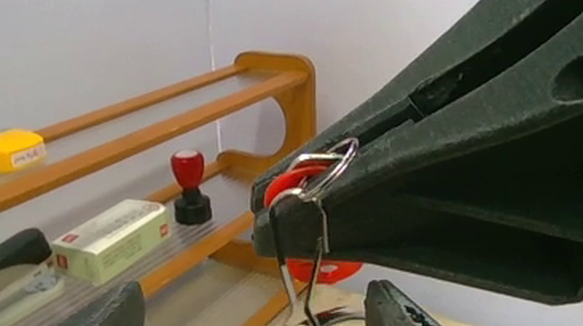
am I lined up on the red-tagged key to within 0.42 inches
Nope
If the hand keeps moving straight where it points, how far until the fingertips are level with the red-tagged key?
About 0.5 inches
